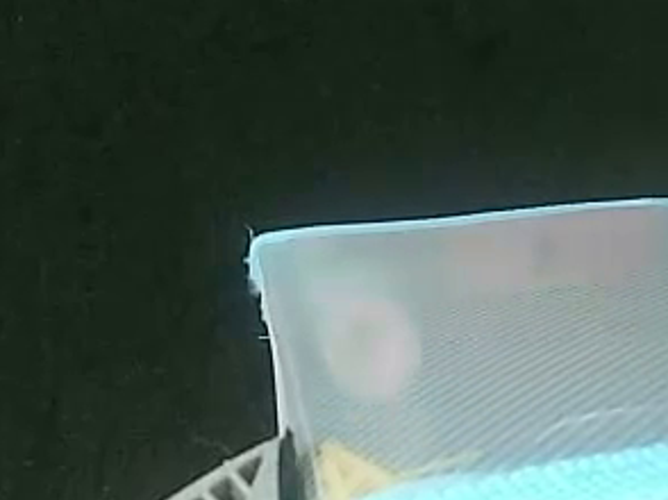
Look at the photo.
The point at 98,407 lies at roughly 29.5 cm from the camera.
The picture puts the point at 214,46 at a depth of 32.8 cm.
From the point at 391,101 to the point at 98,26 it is 9.4 cm.
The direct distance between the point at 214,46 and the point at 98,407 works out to 11.6 cm.
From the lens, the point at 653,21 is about 32.4 cm away.
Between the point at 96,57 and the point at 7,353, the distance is 9.4 cm.
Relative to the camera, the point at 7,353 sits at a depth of 30.2 cm.
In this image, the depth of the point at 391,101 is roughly 32.0 cm.
